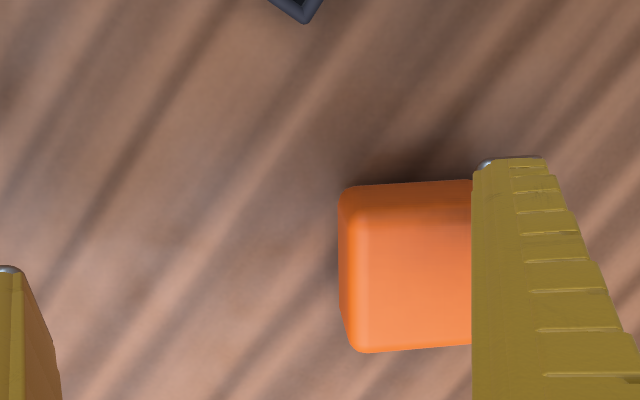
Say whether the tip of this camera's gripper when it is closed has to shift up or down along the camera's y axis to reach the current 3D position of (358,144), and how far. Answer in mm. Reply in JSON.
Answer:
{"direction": "up", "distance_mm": 33}

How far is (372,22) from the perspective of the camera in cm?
18.2

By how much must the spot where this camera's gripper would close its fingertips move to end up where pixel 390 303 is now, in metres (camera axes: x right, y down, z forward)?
(0.038, 0.016, 0.015)

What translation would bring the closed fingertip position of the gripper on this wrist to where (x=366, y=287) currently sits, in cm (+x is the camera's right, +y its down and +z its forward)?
(3.1, 1.1, 1.2)

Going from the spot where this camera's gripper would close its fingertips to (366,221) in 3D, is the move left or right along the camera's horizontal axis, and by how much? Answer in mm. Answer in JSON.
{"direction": "right", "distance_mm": 30}

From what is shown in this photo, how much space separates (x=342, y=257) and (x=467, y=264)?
0.127 feet

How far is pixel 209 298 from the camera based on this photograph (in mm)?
208

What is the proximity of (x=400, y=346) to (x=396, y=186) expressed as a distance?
2.00 inches

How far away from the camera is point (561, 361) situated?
8.2cm

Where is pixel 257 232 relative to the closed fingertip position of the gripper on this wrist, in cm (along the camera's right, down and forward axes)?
(-0.4, -0.4, 3.4)

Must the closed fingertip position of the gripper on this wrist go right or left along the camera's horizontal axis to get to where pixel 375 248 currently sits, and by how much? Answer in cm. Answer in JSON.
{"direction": "right", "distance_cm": 3.3}

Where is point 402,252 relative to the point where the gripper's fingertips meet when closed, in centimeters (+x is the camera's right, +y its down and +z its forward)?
(4.1, 0.0, 0.9)

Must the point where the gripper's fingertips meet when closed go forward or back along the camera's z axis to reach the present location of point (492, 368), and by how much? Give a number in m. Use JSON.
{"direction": "back", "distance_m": 0.081}

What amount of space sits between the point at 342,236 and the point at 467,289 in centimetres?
4.2

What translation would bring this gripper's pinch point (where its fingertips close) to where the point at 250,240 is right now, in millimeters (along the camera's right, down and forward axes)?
(-7, -2, 35)

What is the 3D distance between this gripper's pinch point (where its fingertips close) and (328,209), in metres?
0.041

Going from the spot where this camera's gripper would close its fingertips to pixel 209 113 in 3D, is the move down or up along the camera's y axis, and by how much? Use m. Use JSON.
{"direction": "up", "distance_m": 0.042}

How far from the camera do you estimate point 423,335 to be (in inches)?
7.40

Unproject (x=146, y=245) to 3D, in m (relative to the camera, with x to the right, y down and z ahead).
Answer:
(-0.058, 0.015, 0.199)

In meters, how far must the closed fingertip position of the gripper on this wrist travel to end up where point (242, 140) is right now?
0.042
